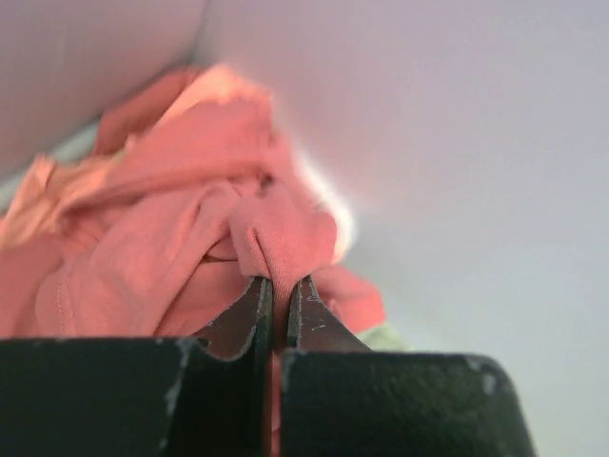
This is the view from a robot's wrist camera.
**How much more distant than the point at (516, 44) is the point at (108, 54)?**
Looks like 0.072 m.

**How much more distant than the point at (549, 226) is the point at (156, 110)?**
Looks like 0.089 m.

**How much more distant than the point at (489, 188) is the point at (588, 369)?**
Looks like 0.074 m.

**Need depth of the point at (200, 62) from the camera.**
It's 0.407 m away.

